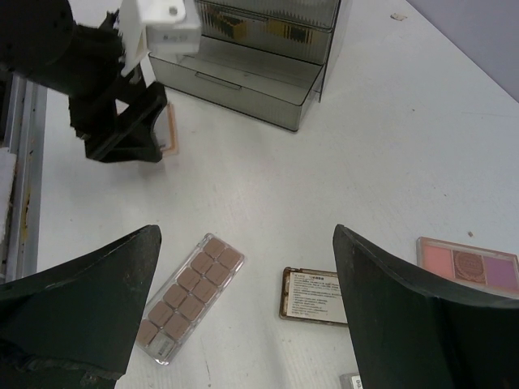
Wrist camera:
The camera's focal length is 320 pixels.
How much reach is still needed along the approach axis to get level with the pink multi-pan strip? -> 0.044 m
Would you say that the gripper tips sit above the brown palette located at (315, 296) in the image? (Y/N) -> Y
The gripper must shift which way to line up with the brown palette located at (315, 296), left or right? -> Right
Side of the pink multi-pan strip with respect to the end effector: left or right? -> Left
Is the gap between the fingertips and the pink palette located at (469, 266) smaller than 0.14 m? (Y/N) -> N
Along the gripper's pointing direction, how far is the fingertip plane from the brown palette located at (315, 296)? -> 0.045 m
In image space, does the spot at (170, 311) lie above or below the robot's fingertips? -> Below
